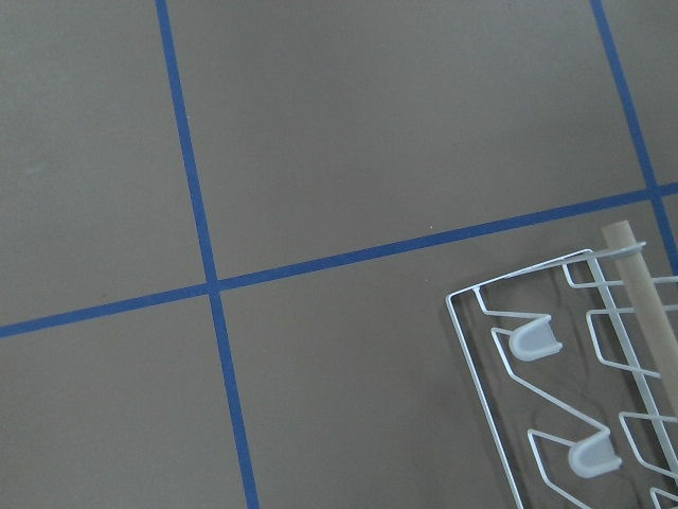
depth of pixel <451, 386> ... 42.1 cm
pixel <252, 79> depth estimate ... 46.2 cm
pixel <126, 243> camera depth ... 44.6 cm
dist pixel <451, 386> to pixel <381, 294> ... 9.8 cm
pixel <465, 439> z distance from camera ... 41.5 cm
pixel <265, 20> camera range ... 46.8 cm
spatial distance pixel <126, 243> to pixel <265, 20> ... 24.6 cm
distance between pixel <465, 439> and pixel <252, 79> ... 37.5 cm
